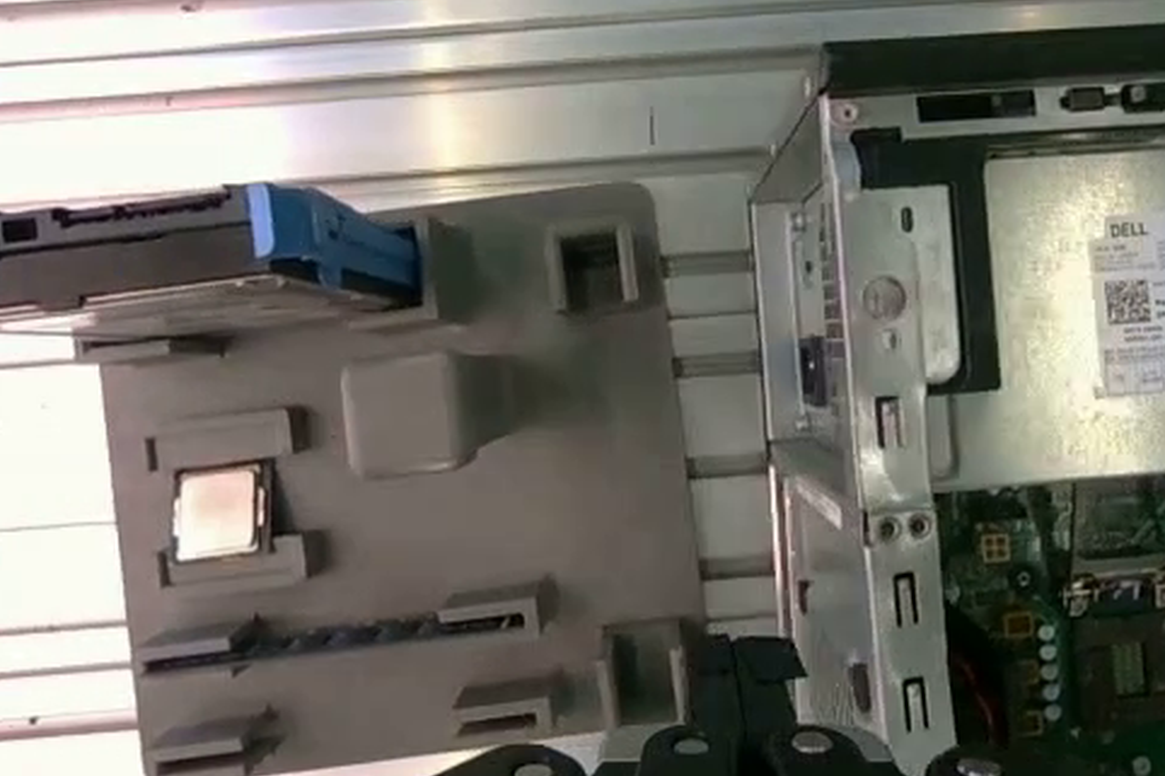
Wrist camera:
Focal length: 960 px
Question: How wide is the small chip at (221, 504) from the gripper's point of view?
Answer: ~34mm.

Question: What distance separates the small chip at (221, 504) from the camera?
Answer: ~355mm.

